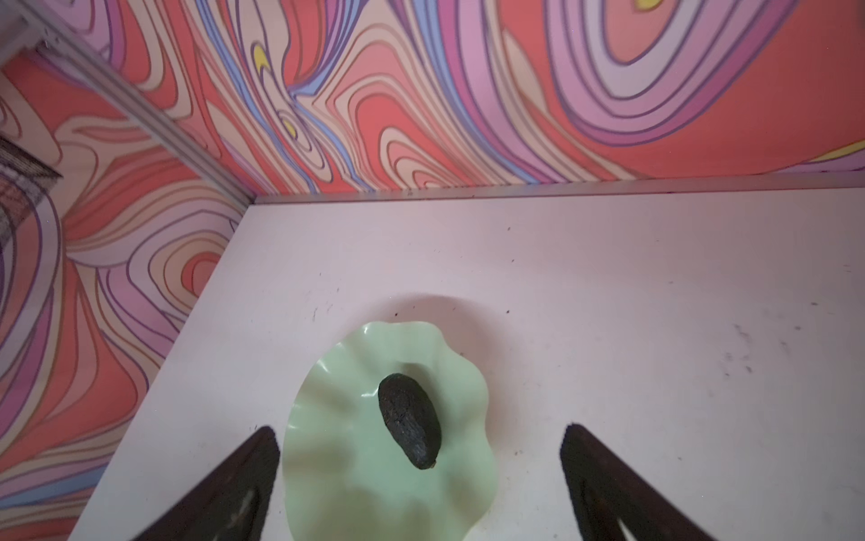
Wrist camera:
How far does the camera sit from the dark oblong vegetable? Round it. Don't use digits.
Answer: Thirty-one centimetres
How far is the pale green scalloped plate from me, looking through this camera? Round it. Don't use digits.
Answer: Thirty-four centimetres
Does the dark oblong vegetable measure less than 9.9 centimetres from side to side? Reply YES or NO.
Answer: YES
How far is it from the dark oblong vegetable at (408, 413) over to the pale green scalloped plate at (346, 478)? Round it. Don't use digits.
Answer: Eleven centimetres
